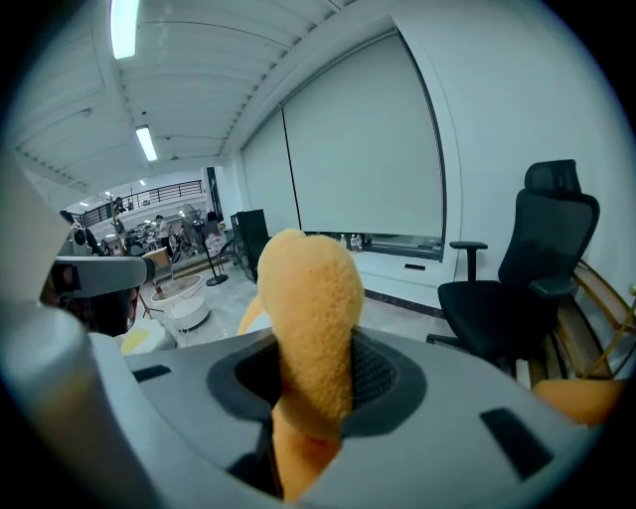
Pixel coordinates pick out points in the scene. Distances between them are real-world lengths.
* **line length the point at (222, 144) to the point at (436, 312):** 16 ft
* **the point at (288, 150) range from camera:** 6 ft
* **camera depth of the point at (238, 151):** 9 ft
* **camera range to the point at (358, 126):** 4 ft
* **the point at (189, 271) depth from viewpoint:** 9 ft
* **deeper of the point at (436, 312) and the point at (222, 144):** the point at (222, 144)
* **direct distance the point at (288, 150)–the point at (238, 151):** 6 ft
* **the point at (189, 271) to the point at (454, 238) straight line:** 14 ft
